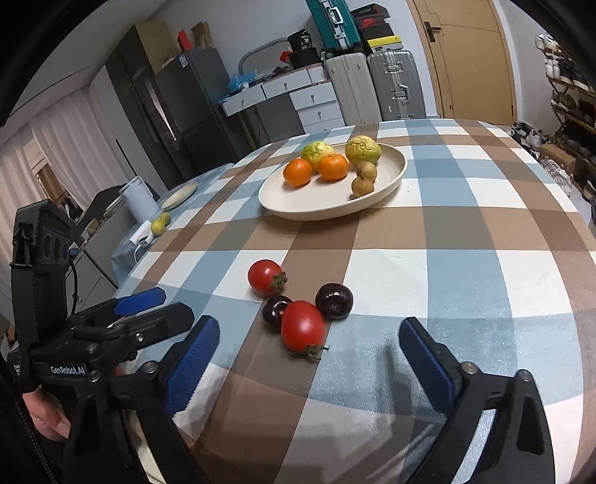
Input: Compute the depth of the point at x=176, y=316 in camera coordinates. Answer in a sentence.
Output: That's 12.1 cm.
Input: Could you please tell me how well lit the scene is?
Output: Bright and evenly lit
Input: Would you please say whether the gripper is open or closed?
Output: It is open
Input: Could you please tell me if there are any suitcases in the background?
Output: Yes, there are suitcases standing near the door.
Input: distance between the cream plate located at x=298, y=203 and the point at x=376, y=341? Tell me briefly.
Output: roughly 20.4 cm
